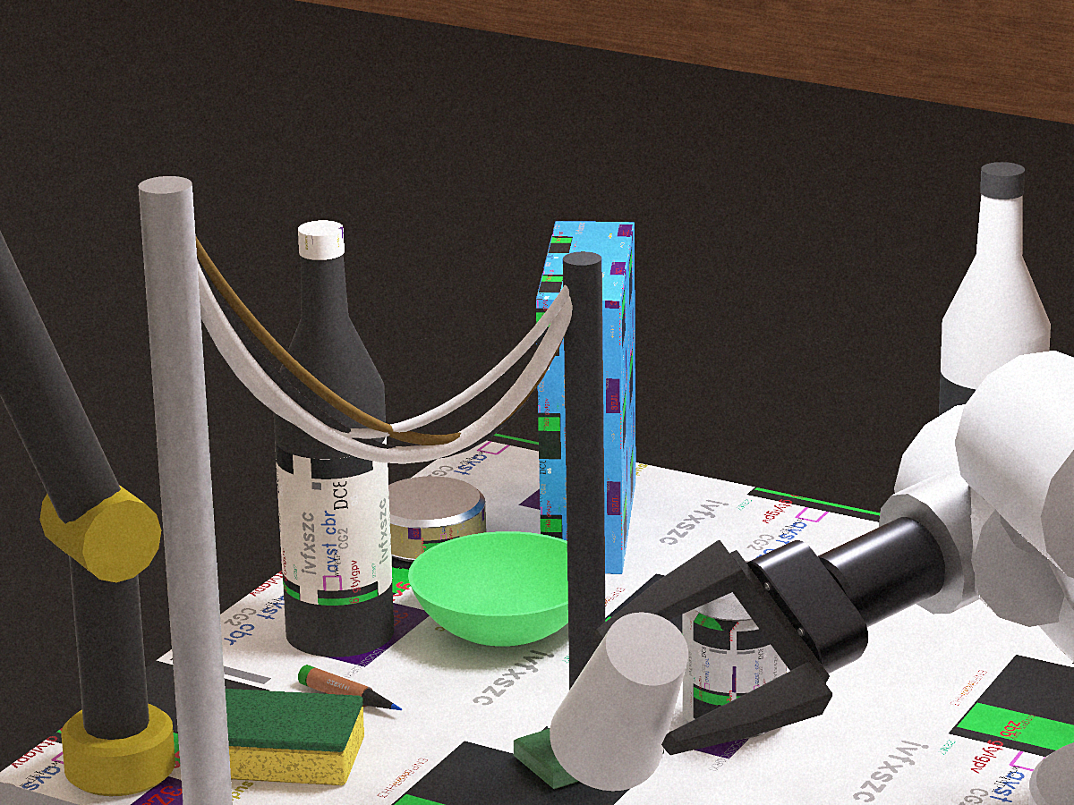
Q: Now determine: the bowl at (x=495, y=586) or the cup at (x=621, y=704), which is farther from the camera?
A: Looks like the bowl.
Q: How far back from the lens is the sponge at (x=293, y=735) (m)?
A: Close to 1.96 m.
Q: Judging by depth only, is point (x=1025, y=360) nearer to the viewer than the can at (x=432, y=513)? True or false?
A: True
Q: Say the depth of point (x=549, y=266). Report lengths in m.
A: About 2.21 m from the camera.
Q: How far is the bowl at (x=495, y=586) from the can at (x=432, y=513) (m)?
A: Around 0.09 m, point to point.
